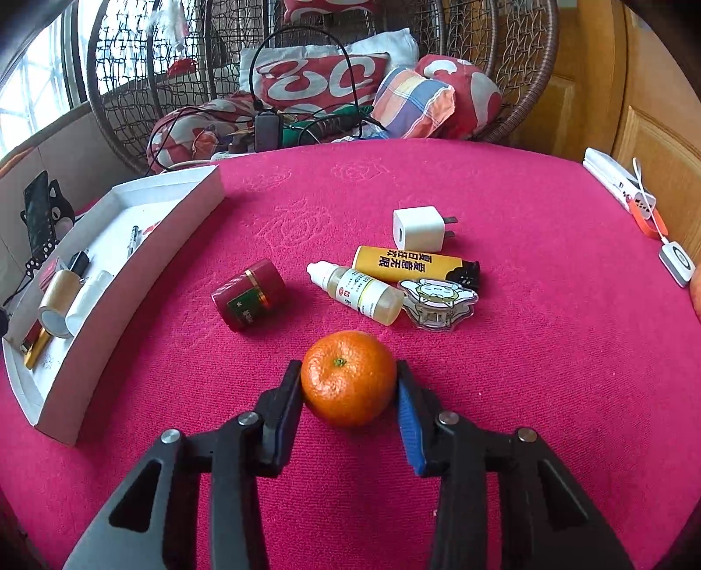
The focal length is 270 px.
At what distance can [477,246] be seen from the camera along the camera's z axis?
0.594ft

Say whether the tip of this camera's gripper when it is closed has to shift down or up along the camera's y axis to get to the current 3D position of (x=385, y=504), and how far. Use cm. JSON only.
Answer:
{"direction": "down", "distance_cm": 5.1}

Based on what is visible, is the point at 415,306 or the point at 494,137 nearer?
the point at 415,306

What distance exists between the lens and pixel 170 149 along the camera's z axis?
359mm

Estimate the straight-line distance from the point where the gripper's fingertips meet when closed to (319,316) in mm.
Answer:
40

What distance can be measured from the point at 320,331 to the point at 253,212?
0.15m

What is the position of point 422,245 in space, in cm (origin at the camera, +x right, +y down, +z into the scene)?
(4.8, -3.3, 16.8)

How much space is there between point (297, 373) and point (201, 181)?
21.5cm

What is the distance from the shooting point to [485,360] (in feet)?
0.41

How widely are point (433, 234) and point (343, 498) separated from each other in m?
0.15

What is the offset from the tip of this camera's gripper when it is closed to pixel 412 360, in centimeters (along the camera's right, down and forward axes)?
(3.1, -0.4, 0.3)

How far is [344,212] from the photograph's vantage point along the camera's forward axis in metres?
0.22

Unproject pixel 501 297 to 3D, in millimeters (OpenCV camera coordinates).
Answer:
(96, 0, 150)

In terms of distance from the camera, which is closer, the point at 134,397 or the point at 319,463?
the point at 319,463

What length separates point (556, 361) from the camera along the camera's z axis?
117 mm

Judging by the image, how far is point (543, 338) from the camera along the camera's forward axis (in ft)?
0.42

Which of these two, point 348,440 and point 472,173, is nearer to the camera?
point 348,440

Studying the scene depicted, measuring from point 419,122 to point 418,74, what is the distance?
0.18m

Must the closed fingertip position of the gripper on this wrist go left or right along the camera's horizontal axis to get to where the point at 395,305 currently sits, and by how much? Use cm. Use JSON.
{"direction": "right", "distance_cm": 2.3}

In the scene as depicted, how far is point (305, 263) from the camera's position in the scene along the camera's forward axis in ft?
0.60

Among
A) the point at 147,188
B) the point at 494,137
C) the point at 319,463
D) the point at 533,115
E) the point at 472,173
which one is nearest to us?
the point at 319,463

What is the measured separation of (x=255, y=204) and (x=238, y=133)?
0.34 metres

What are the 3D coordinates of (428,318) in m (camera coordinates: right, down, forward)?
(0.043, 0.012, 0.141)

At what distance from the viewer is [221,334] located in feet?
0.50

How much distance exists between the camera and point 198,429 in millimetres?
115

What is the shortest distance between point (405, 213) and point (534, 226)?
13.0cm

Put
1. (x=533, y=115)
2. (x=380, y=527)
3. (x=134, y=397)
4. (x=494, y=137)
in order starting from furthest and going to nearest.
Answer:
(x=533, y=115), (x=494, y=137), (x=134, y=397), (x=380, y=527)
